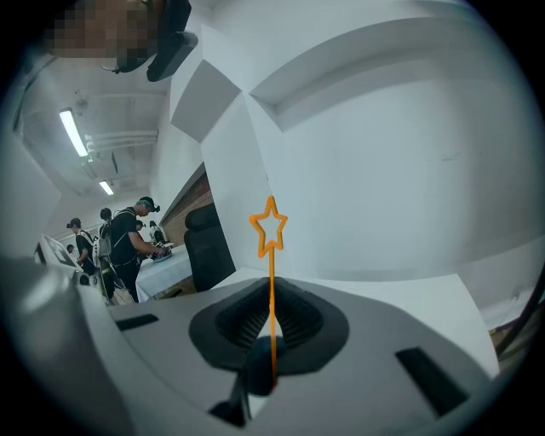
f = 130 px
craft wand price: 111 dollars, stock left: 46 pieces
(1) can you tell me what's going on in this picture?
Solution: a gripper camera shows an orange star-topped stick up close in front of a white surface, with people wearing headgear working at a table in the background.
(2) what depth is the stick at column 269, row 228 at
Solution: 17.5 in
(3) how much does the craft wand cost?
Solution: 111 dollars
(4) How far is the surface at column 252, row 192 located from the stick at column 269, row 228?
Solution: 5.7 in
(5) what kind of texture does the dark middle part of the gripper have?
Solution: ridged, with thin lines
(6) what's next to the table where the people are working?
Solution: a black chair is next to the table.
